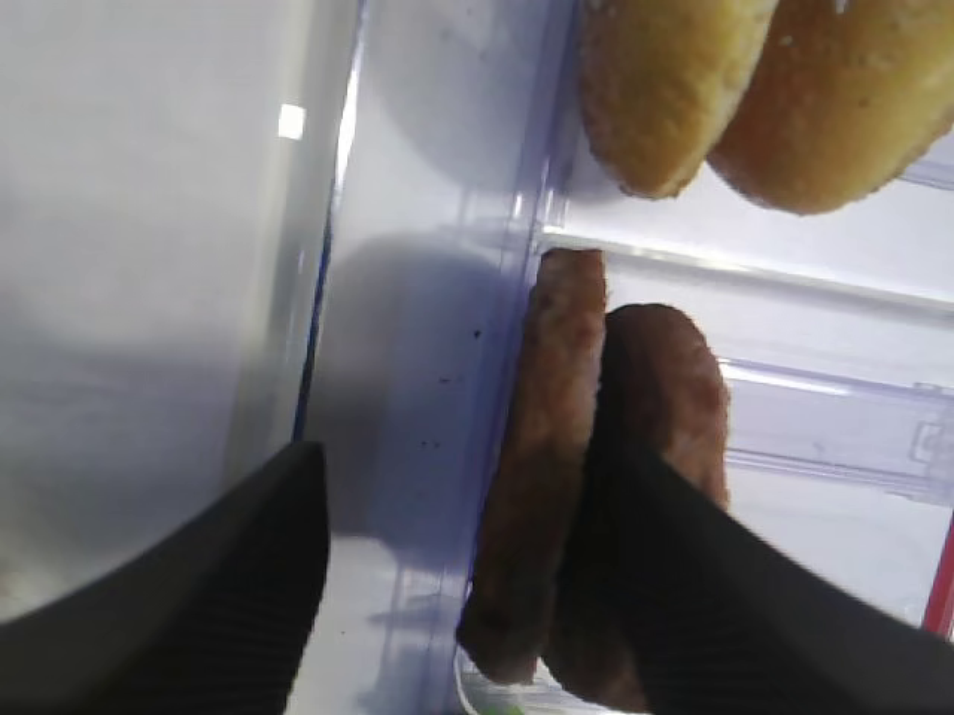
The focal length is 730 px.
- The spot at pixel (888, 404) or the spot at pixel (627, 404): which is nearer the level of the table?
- The spot at pixel (888, 404)
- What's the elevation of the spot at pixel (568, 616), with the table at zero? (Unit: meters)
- 0.084 meters
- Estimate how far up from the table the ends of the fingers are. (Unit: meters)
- 0.099 meters
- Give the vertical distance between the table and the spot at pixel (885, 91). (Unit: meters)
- 0.090 meters
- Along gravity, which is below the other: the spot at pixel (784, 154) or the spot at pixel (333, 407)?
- The spot at pixel (333, 407)
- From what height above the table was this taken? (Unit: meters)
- 0.214 meters
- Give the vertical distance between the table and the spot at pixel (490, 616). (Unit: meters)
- 0.097 meters
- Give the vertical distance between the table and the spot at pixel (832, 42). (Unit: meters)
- 0.085 meters
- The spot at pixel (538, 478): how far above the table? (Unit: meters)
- 0.098 meters
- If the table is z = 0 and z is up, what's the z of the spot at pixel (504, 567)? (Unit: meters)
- 0.098 meters
